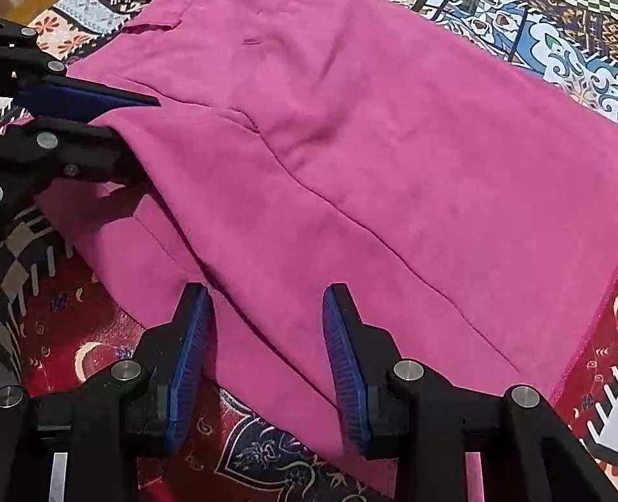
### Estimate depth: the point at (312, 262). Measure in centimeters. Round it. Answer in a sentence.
The camera is separated from the point at (312, 262) by 13 cm.

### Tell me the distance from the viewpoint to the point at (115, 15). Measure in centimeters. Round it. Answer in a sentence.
The distance between the lens and the point at (115, 15) is 37 cm.

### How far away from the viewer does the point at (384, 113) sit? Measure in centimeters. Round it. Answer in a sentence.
The distance between the lens and the point at (384, 113) is 16 cm.

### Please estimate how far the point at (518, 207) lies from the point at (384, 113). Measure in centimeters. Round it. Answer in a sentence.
The distance separating the point at (518, 207) and the point at (384, 113) is roughly 7 cm.

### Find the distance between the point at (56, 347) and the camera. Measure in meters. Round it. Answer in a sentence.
The point at (56, 347) lies at roughly 0.12 m from the camera.

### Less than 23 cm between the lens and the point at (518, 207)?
Yes

